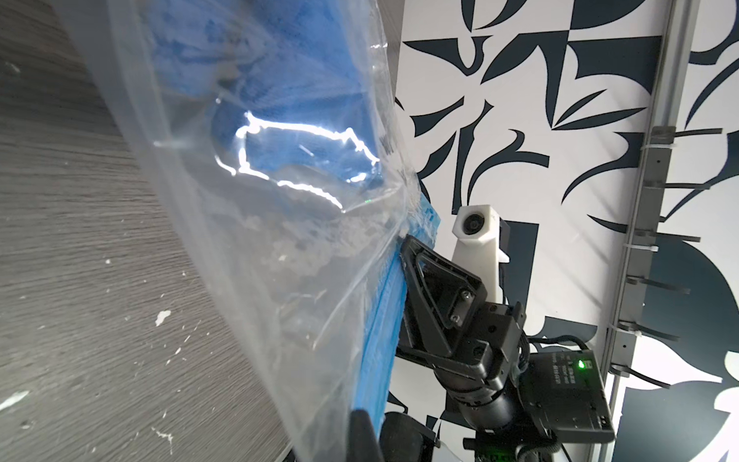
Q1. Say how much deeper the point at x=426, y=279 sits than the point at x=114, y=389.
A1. By about 0.086 meters.

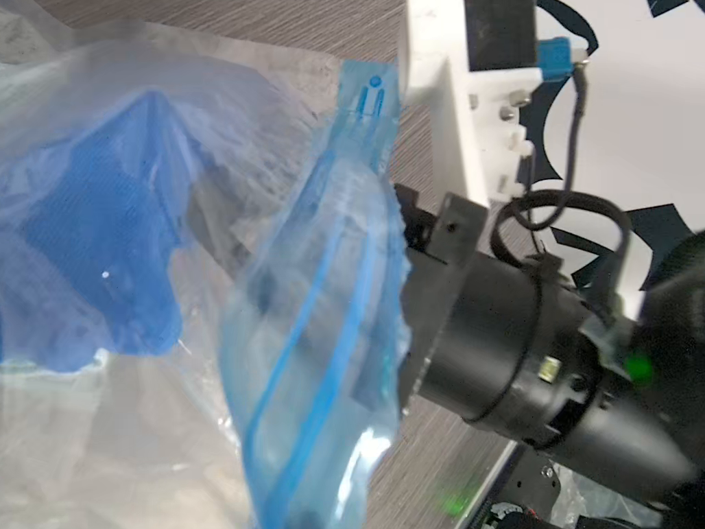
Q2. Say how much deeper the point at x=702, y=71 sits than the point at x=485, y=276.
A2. By about 0.285 meters.

